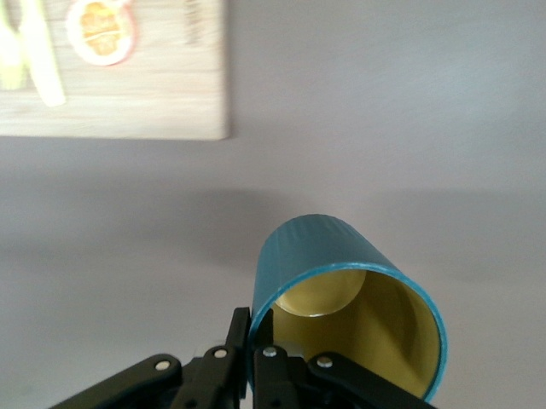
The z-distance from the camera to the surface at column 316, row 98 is 12.6 in.
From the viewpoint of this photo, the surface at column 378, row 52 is 12.0 in away.
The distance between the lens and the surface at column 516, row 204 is 12.9 in.
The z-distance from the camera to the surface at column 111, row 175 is 14.4 in.
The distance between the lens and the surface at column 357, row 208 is 13.6 in.
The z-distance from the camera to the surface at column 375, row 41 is 11.9 in.
